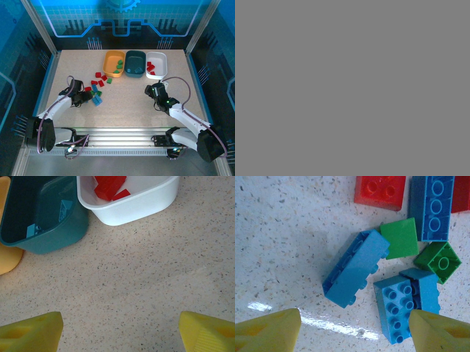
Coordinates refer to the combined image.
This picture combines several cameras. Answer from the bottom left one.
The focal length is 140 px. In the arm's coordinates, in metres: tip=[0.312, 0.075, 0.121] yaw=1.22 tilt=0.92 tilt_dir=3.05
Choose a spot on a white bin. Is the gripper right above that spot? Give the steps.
White bin: at (146, 202)
Where the gripper would land: (146, 323)
Error right in the picture: about 0.022 m
Error up in the picture: about 0.159 m
Picture right, in the arm's axes = (cos(yaw), sin(yaw)) = (cos(1.22), sin(1.22)) = (0.344, 0.939)
Picture up, in the arm's axes = (-sin(yaw), cos(yaw)) = (-0.939, 0.344)
Move = error right * picture right + error up * picture up = 0.022 * (0.344, 0.939) + 0.159 * (-0.939, 0.344) = (-0.142, 0.075) m
Target = tip + move = (0.312, 0.075) + (-0.142, 0.075) = (0.170, 0.150) m
Distance to move = sqrt((-0.142)^2 + 0.075^2) = 0.161 m
Lined up (within 0.02 m)? 0.161 >= 0.02, so no
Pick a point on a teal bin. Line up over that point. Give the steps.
Teal bin: at (41, 209)
Where the gripper would land: (146, 323)
Error right in the picture: about -0.234 m
Error up in the picture: about 0.265 m
Picture right, in the arm's axes = (cos(yaw), sin(yaw)) = (cos(1.22), sin(1.22)) = (0.344, 0.939)
Picture up, in the arm's axes = (-sin(yaw), cos(yaw)) = (-0.939, 0.344)
Move = error right * picture right + error up * picture up = -0.234 * (0.344, 0.939) + 0.265 * (-0.939, 0.344) = (-0.329, -0.129) m
Target = tip + move = (0.312, 0.075) + (-0.329, -0.129) = (-0.017, -0.054) m
Distance to move = sqrt((-0.329)^2 + (-0.129)^2) = 0.353 m
Lined up before moving (within 0.02 m)? 0.353 >= 0.02, so no
